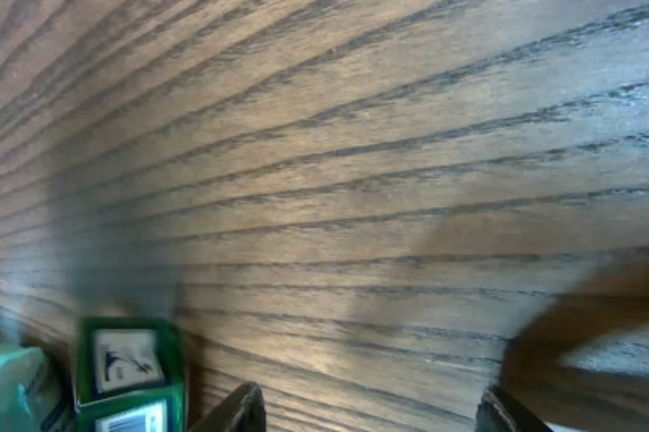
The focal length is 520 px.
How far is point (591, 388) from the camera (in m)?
0.089
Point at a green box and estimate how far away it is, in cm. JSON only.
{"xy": [130, 374], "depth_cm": 15.0}
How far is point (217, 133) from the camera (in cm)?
12.1
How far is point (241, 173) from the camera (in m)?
0.121
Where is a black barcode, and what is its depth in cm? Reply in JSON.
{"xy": [127, 431], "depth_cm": 14.9}
